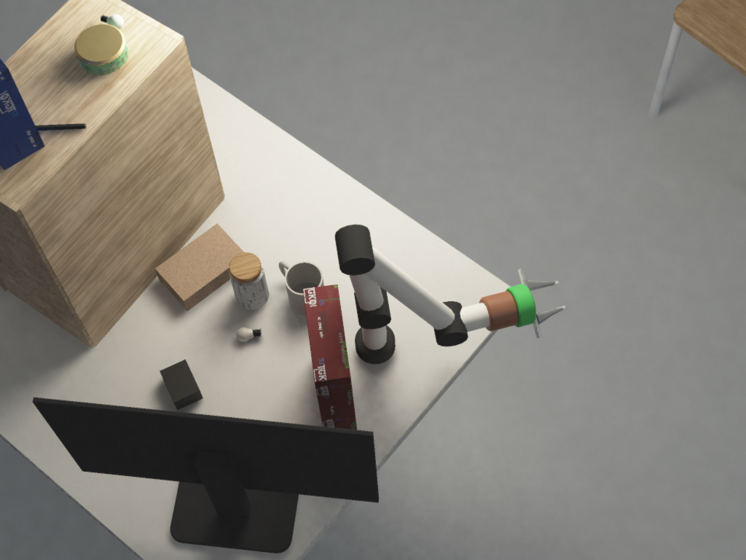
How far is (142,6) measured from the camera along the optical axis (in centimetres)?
399.2

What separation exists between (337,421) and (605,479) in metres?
1.213

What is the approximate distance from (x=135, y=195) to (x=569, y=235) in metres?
1.640

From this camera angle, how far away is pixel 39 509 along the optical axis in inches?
127.09

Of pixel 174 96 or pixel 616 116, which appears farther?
pixel 616 116

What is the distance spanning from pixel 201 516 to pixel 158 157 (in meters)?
0.649

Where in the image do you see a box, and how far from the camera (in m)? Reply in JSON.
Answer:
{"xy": [199, 267], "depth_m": 2.438}

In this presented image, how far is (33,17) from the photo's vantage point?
3.984 meters

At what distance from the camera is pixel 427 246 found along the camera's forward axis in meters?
2.495

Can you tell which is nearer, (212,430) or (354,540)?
(212,430)

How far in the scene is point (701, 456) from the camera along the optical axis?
323.8 centimetres

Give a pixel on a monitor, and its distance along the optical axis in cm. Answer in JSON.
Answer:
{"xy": [220, 466], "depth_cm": 200.0}

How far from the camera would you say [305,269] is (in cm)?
241.2

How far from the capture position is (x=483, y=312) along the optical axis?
2.261 meters

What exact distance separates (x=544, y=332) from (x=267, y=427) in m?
1.658

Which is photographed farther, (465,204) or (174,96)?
(465,204)

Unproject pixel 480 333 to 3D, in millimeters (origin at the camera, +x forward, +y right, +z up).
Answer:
(2402, 207, -103)

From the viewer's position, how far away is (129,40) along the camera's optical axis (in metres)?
2.109

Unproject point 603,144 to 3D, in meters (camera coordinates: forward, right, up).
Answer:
(3.693, 0.682, 0.400)
